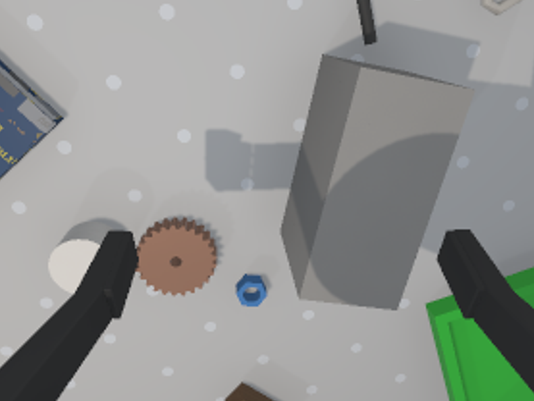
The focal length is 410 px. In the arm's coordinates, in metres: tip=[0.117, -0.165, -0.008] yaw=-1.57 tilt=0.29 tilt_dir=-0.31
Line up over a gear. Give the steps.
Gear: at (172, 267)
Where the gripper would land: (263, 164)
Error right in the picture ≈ -0.052 m
Error up in the picture ≈ -0.054 m
Picture right, in the arm's axes = (cos(yaw), sin(yaw)) = (cos(-1.57), sin(-1.57)) = (0.001, -1.000)
Picture up, in the arm's axes = (-sin(yaw), cos(yaw)) = (1.000, 0.001)
Move = error right * picture right + error up * picture up = -0.052 * (0.001, -1.000) + (-0.054) * (1.000, 0.001) = (-0.054, 0.052) m
New position = tip + move = (0.117, -0.165) + (-0.054, 0.052) = (0.063, -0.113) m
Length of the move = sqrt((-0.054)^2 + 0.052^2) = 0.075 m
Lined up already (within 0.02 m)? 0.075 >= 0.02, so no
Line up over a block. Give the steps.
Block: at (367, 180)
Where the gripper would land: (263, 164)
Error right in the picture ≈ 0.035 m
Error up in the picture ≈ 0.014 m (as if seen from straight overhead; perspective puts the point's pixel below the landing spot)
Picture right, in the arm's axes = (cos(yaw), sin(yaw)) = (cos(-1.57), sin(-1.57)) = (0.001, -1.000)
Picture up, in the arm's axes = (-sin(yaw), cos(yaw)) = (1.000, 0.001)
Move = error right * picture right + error up * picture up = 0.035 * (0.001, -1.000) + 0.014 * (1.000, 0.001) = (0.014, -0.035) m
New position = tip + move = (0.117, -0.165) + (0.014, -0.035) = (0.131, -0.200) m
Length of the move = sqrt(0.014^2 + (-0.035)^2) = 0.038 m
Lined up already (within 0.02 m)? 0.038 >= 0.02, so no
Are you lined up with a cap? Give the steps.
Cap: at (76, 253)
Where the gripper would land: (263, 164)
Error right in the picture ≈ -0.099 m
Error up in the picture ≈ -0.037 m
Picture right, in the arm's axes = (cos(yaw), sin(yaw)) = (cos(-1.57), sin(-1.57)) = (0.001, -1.000)
Picture up, in the arm's axes = (-sin(yaw), cos(yaw)) = (1.000, 0.001)
Move = error right * picture right + error up * picture up = -0.099 * (0.001, -1.000) + (-0.037) * (1.000, 0.001) = (-0.037, 0.099) m
New position = tip + move = (0.117, -0.165) + (-0.037, 0.099) = (0.080, -0.066) m
Length of the move = sqrt((-0.037)^2 + 0.099^2) = 0.106 m
Lined up (within 0.02 m)? 0.106 >= 0.02, so no
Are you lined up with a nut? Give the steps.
Nut: at (255, 295)
Where the gripper would land: (263, 164)
Error right in the picture ≈ -0.006 m
Error up in the picture ≈ -0.081 m
Picture right, in the arm's axes = (cos(yaw), sin(yaw)) = (cos(-1.57), sin(-1.57)) = (0.001, -1.000)
Picture up, in the arm's axes = (-sin(yaw), cos(yaw)) = (1.000, 0.001)
Move = error right * picture right + error up * picture up = -0.006 * (0.001, -1.000) + (-0.081) * (1.000, 0.001) = (-0.081, 0.006) m
New position = tip + move = (0.117, -0.165) + (-0.081, 0.006) = (0.036, -0.159) m
Length of the move = sqrt((-0.081)^2 + 0.006^2) = 0.081 m
Lined up (within 0.02 m)? 0.081 >= 0.02, so no
